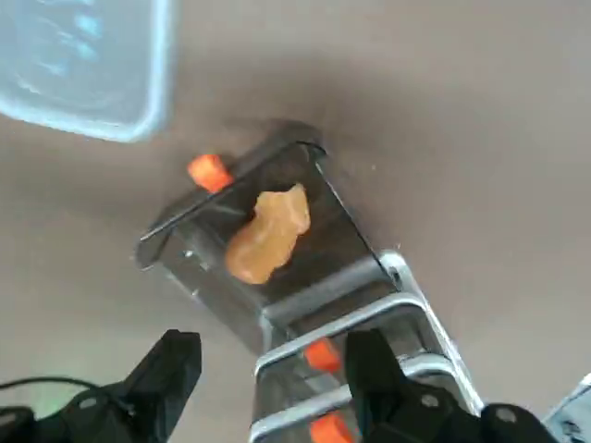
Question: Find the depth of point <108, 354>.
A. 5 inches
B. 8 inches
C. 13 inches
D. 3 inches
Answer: C

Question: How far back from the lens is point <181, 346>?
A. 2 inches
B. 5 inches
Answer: B

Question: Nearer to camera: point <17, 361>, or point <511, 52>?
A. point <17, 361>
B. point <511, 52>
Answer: B

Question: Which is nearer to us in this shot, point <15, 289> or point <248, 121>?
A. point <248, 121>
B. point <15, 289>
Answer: A

